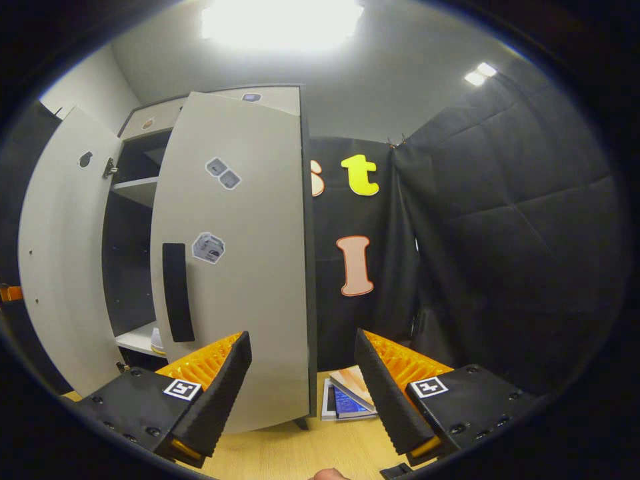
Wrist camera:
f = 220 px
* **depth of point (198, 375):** 7.3 centimetres
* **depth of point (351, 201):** 103.7 centimetres
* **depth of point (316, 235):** 96.2 centimetres
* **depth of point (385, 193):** 109.2 centimetres
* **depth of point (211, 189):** 32.5 centimetres
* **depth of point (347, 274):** 96.0 centimetres
